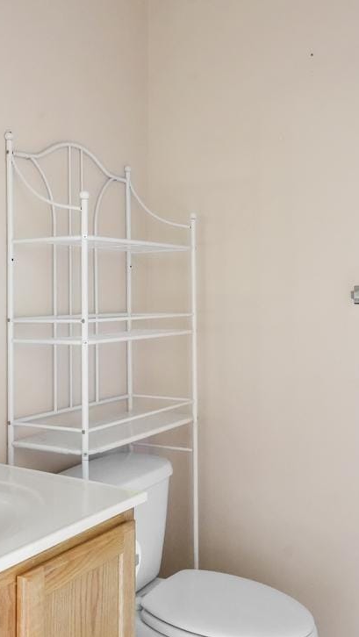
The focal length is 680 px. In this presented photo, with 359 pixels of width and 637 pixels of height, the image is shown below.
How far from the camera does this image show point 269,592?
1.82 metres

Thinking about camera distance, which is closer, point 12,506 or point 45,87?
point 12,506

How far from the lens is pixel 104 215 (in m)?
2.21

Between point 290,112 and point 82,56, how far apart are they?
66 cm

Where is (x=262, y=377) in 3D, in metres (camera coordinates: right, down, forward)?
(0.27, 0.19, 2.20)

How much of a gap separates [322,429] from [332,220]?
2.08 ft

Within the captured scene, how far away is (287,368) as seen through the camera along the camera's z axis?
2.15 m

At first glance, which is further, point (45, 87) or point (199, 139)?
point (199, 139)

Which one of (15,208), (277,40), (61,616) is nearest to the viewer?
(61,616)

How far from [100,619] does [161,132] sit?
1673 millimetres

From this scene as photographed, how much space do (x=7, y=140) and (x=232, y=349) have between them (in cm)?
97

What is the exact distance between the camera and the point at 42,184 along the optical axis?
1.90 meters

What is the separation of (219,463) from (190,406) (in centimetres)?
22

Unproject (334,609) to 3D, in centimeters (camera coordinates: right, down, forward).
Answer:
(48, 89, 207)

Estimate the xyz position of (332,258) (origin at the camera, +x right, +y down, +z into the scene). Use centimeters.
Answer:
(46, -18, 208)

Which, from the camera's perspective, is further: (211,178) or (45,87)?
(211,178)

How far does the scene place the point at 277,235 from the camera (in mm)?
2173

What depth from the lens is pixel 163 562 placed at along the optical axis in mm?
2405

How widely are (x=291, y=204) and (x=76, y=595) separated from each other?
1.38 meters

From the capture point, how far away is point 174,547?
7.76 feet

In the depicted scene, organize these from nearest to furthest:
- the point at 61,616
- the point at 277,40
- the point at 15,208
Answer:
the point at 61,616 → the point at 15,208 → the point at 277,40

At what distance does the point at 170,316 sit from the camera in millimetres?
2055

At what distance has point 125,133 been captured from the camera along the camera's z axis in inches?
90.6
